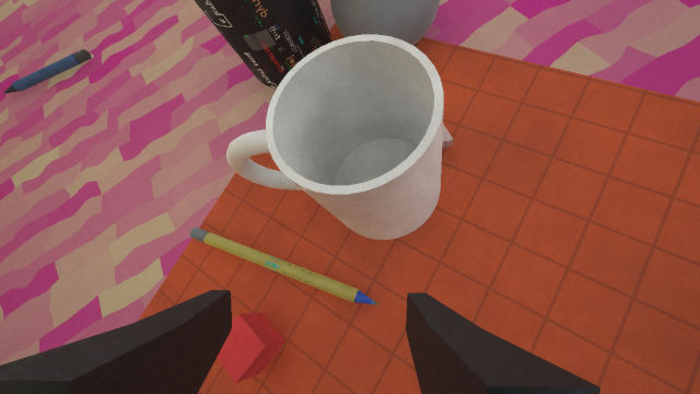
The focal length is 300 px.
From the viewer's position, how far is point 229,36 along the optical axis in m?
0.18

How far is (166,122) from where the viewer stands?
0.25 meters

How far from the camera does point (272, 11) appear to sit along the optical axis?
0.17 meters

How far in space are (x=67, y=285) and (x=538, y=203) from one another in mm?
320

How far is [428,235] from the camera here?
16.4 centimetres

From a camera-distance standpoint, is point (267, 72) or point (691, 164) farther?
point (267, 72)

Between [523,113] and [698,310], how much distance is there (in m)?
0.12

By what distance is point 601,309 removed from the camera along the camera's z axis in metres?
0.13

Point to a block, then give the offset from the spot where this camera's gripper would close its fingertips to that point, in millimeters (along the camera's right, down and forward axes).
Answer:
(249,346), offset (-38, 33, 40)

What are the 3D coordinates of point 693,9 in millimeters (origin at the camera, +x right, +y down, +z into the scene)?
(190, -103, 165)

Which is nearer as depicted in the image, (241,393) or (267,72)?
(241,393)

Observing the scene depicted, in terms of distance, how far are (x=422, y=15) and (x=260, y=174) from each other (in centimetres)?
12.5

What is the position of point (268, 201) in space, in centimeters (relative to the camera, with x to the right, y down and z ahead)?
(-5.4, 0.3, 19.8)

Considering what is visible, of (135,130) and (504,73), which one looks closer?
(504,73)

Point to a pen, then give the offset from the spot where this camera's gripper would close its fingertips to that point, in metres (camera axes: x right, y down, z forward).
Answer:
[282, 267], offset (-0.028, 0.000, 0.064)

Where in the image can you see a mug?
[356, 135]

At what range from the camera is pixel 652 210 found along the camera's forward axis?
14.1 cm

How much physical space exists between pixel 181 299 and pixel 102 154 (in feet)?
0.52

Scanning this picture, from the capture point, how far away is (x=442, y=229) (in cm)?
16.3

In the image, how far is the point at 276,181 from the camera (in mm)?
166
